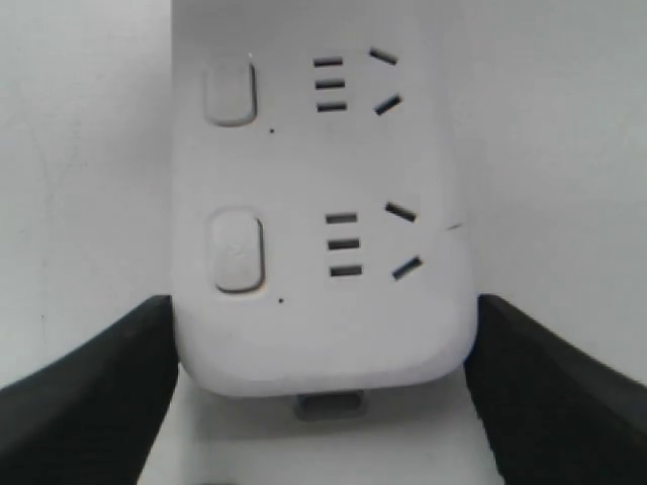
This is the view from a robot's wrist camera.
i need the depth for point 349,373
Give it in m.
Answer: 0.105m
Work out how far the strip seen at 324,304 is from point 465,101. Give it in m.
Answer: 0.085m
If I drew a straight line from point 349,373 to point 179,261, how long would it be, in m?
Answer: 0.046m
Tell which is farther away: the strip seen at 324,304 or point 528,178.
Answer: Point 528,178
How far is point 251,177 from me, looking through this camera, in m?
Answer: 0.119m
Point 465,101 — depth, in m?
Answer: 0.156m
